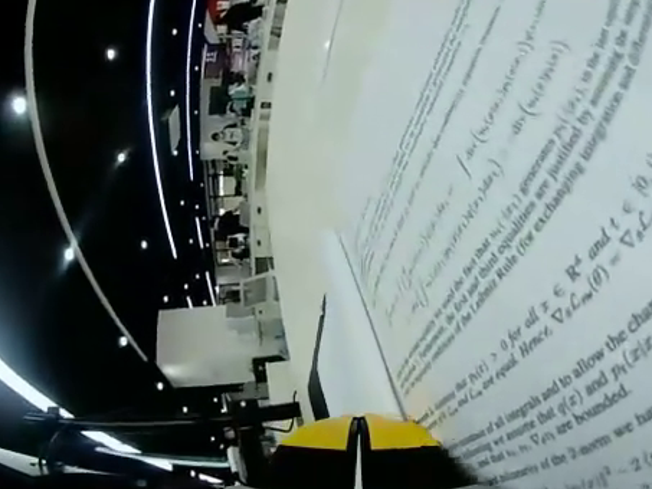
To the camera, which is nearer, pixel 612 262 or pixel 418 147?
pixel 612 262

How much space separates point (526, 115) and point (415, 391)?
0.294 ft

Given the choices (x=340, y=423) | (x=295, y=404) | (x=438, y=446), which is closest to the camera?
(x=438, y=446)

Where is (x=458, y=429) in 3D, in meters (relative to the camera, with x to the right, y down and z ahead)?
(0.037, 0.051, 0.067)

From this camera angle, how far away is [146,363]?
12.333ft

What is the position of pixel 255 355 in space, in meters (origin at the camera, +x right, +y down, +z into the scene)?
(-0.997, 1.511, 3.917)

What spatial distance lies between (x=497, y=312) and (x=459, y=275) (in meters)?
0.016

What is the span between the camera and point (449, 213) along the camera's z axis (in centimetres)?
7.5

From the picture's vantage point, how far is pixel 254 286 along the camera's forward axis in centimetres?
317.1

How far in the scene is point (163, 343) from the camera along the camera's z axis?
13.282 feet

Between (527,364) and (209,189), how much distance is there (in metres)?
6.198

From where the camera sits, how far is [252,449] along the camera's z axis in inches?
17.44

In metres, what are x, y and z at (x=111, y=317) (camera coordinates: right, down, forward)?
(-2.729, 0.796, 3.055)

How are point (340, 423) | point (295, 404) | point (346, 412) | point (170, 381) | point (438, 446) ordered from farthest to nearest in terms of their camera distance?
point (170, 381)
point (295, 404)
point (346, 412)
point (340, 423)
point (438, 446)

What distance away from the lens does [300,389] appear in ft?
1.548

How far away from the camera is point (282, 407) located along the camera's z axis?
0.565 meters

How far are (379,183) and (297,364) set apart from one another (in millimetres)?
429

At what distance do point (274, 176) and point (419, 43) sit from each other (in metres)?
0.606

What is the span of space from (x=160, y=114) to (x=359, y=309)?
603.6 cm

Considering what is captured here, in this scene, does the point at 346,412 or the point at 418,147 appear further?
the point at 346,412

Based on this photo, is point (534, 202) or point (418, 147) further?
point (418, 147)

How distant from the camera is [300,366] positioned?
17.10 inches

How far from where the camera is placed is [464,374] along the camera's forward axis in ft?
0.224
